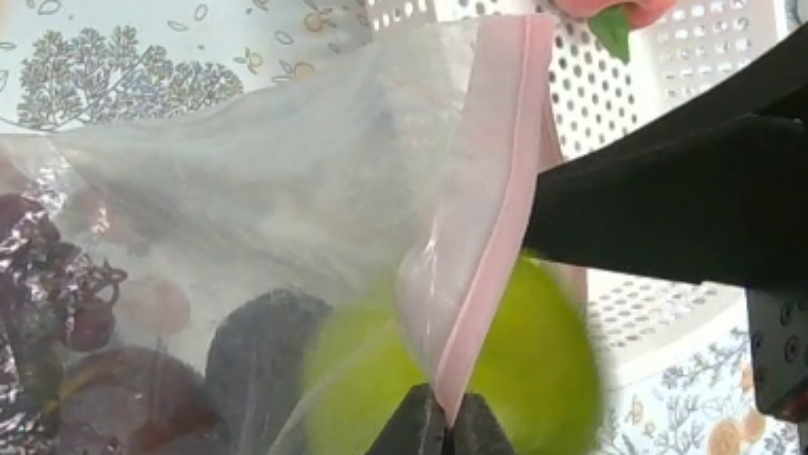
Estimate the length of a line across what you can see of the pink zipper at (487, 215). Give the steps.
Real size ≈ 1.7 cm
Opposite edges: (438, 199), (525, 227)
Size in the image = sqrt((525 - 438)^2 + (227 - 199)^2) = 91 px
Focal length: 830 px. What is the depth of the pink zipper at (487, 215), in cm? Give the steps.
Distance = focal length * real size / size in the image = 830 * 1.7 / 91 = 15.5 cm
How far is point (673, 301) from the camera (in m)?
0.464
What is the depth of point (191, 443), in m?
0.305
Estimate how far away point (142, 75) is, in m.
0.333
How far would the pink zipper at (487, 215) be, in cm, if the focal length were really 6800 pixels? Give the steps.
Distance = focal length * real size / size in the image = 6800 * 1.7 / 91 = 127.0 cm
